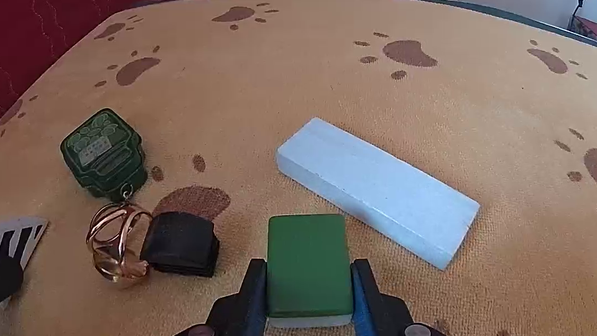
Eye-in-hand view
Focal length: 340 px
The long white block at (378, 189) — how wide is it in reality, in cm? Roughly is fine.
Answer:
3 cm
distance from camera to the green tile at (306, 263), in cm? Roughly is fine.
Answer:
11 cm
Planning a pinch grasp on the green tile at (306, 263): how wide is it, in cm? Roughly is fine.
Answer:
3 cm
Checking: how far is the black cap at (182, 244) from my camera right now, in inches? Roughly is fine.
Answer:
5 in
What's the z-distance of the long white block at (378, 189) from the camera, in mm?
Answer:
140 mm
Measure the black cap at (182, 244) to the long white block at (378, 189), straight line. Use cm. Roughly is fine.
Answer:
8 cm
